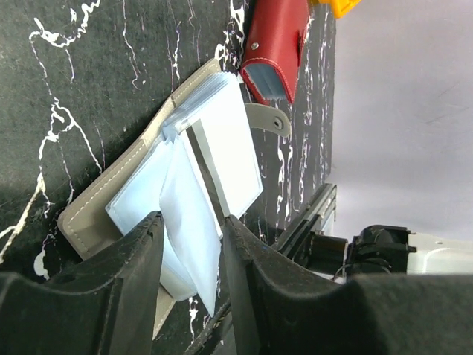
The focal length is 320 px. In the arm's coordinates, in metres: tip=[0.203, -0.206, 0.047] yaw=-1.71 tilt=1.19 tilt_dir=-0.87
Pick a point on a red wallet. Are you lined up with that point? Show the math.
Red wallet: pixel (276, 39)
Spot straight below the gripper: (179, 218)
Gap right in the picture ≈ 0.142 m
Gap up in the picture ≈ 0.121 m
Picture right, in the arm's axes = (cos(yaw), sin(yaw)) = (cos(-1.71), sin(-1.71)) = (-0.139, -0.990)
Picture up, in the arm's axes = (-sin(yaw), cos(yaw)) = (0.990, -0.139)
Move = gap right * picture right + gap up * picture up = 0.142 * (-0.139, -0.990) + 0.121 * (0.990, -0.139) = (0.100, -0.157) m
New position = tip + move = (0.203, -0.206) + (0.100, -0.157) = (0.303, -0.363) m
Length of the move = sqrt(0.100^2 + (-0.157)^2) = 0.186 m
Lined up (within 0.02 m)? 0.186 >= 0.02, so no
